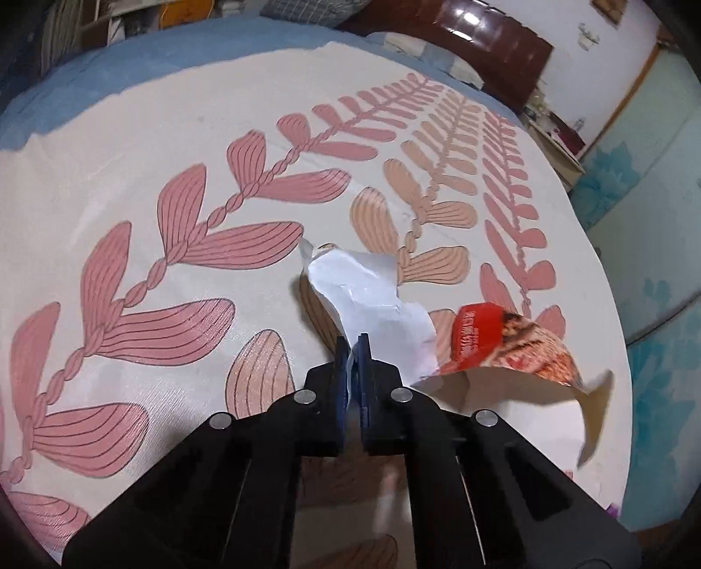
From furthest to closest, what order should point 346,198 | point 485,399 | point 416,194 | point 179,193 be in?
point 416,194, point 346,198, point 179,193, point 485,399

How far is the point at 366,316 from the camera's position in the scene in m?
0.128

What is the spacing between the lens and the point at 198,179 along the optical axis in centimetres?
16.5

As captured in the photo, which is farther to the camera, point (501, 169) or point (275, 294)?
point (501, 169)

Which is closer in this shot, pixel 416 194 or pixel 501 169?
pixel 416 194

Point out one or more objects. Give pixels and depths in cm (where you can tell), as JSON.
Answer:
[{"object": "torn food wrapper", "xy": [372, 297], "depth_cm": 13.4}, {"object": "blue sheet", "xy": [130, 57]}]

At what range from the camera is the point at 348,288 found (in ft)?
0.437

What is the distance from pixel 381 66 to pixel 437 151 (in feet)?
1.586

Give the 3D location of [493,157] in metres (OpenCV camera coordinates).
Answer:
(0.259, -0.224, 0.399)

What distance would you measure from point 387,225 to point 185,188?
5.88 inches

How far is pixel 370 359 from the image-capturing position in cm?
10.2

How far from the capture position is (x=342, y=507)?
0.082 meters

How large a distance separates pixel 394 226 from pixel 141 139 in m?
0.250

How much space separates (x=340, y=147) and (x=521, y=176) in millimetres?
365

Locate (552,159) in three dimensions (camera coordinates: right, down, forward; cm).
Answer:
(120.2, -72.9, 114.6)

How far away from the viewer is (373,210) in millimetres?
198

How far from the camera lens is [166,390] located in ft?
0.294

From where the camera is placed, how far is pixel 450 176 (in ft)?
0.929
